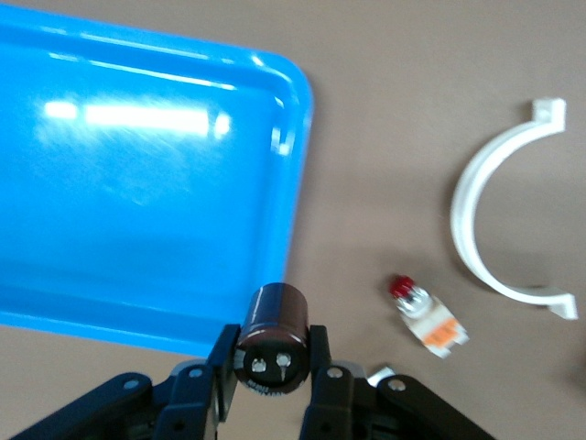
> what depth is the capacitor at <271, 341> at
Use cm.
13.2
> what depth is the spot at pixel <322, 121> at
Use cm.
31.0
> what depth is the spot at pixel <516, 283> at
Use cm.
34.2
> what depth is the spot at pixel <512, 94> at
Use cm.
30.6
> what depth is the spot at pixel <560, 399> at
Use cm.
36.9
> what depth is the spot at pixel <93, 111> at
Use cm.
30.5
